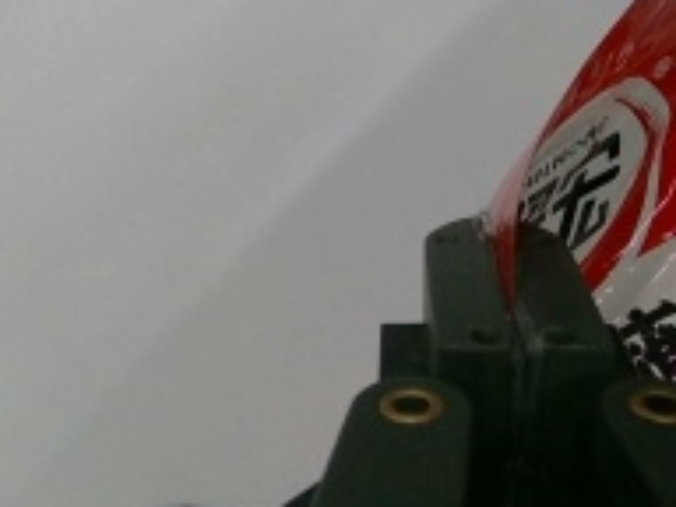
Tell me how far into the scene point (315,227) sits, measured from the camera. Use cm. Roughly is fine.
Point (315,227) is at a depth of 24 cm.
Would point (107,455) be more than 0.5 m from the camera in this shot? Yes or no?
no
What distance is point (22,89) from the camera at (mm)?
In camera coordinates, point (22,89) has a depth of 288 mm.
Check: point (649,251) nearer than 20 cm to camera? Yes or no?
yes
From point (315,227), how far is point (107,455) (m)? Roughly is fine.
Straight-line distance, point (315,227) to point (107,455): 0.09 m.
